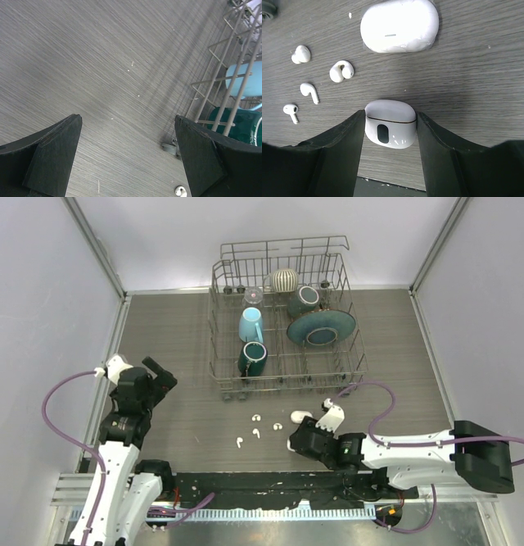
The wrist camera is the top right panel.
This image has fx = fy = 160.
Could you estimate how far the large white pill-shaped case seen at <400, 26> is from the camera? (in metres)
0.119 metres from the camera.

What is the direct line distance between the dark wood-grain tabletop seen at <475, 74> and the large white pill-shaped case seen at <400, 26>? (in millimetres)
Roughly 68 millimetres in a straight line.

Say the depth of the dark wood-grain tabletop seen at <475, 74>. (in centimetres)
Somewhere near 12.3 centimetres.

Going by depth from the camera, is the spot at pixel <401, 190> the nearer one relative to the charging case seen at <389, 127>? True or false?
False

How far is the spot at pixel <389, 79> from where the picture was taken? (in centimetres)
Its depth is about 15.8 centimetres.

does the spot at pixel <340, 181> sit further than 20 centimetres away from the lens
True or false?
False

